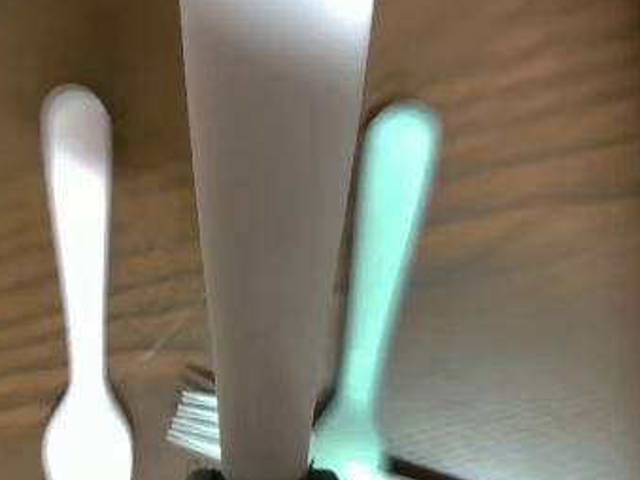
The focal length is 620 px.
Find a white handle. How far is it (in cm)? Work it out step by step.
Location: (74, 121)
Opposite edges: (73, 85), (92, 381)
Apparent span = √((92 - 73)² + (381 - 85)²) = 297 px
Physical span ≈ 10.7 cm
Distance = focal length × physical span / apparent span = 620 × 10.7 / 297 = 22.3 cm
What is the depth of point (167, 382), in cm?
23.0
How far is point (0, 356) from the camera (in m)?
0.23
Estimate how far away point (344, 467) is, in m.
0.23
